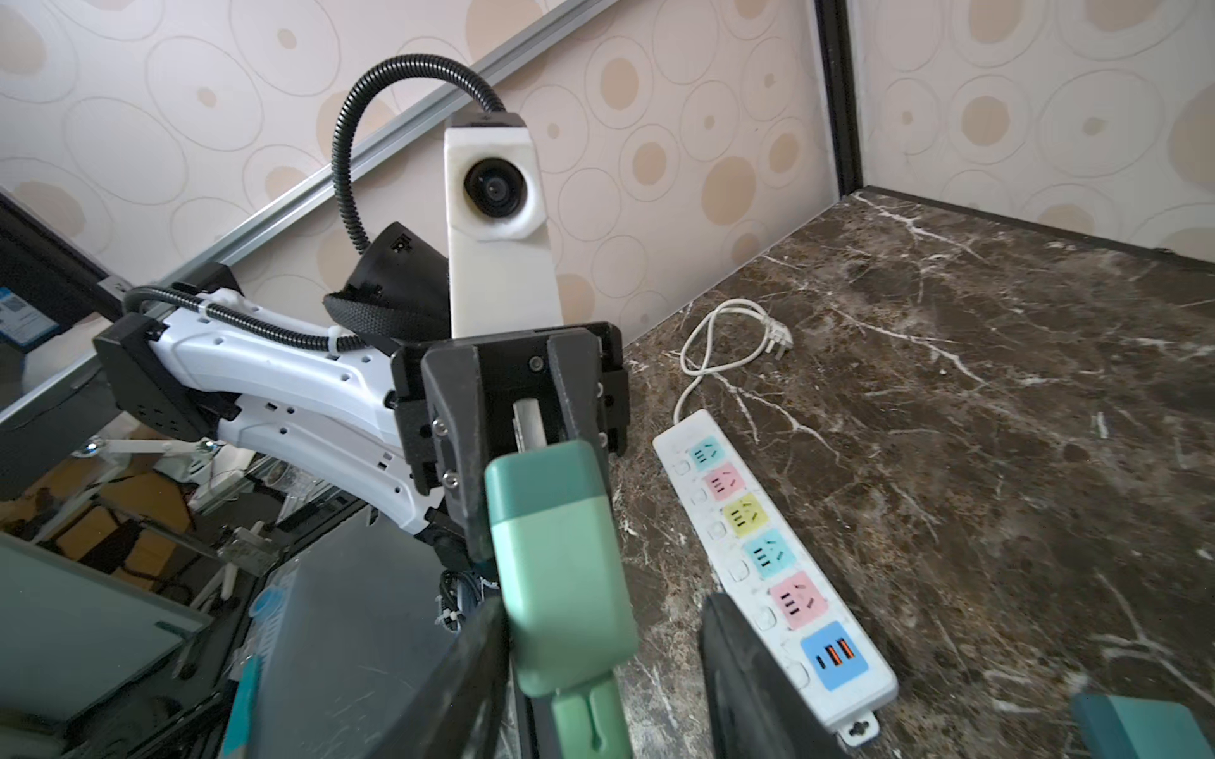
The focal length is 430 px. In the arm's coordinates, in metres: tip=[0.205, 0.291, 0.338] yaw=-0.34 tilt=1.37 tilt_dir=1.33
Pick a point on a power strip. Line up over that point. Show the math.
Power strip: pixel (726, 558)
Spot straight below the gripper: (608, 619)
Gap right in the image ~ -0.019 m, ignoring height (the point only appears right of the landing spot because of the viewpoint)
Gap up in the image ~ 0.165 m
Image right, in the arm's axes = (cos(yaw), sin(yaw)) = (cos(-0.34), sin(-0.34)) = (0.943, -0.333)
Image up, in the arm's axes = (-sin(yaw), cos(yaw)) = (0.333, 0.943)
Move = gap right * image right + gap up * image up = -0.019 * (0.943, -0.333) + 0.165 * (0.333, 0.943) = (0.037, 0.162) m
New position = tip + move = (0.205, 0.291) + (0.037, 0.162) = (0.242, 0.453) m
Length of the move = sqrt(0.037**2 + 0.162**2) = 0.166 m
Lined up before the move (within 0.02 m)? 0.166 >= 0.02, so no
